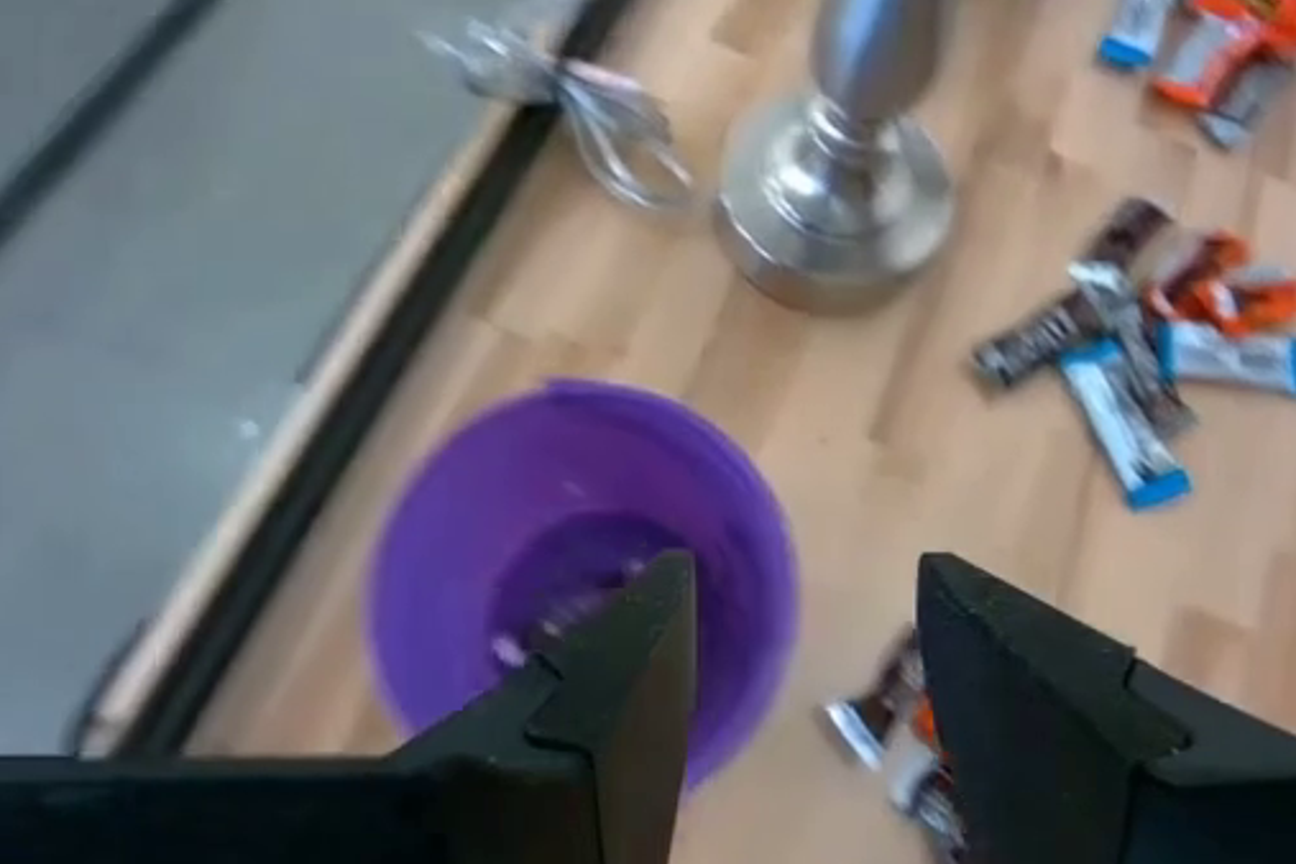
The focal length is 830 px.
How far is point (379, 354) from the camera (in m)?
0.410
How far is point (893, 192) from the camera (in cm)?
43.5
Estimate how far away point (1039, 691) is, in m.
0.072
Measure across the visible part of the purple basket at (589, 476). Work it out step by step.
Physical size ≈ 14.6 cm
Edge pixels: (387, 531), (795, 614)
Size in pixels = √((795 - 387)² + (614 - 531)²) = 416 px
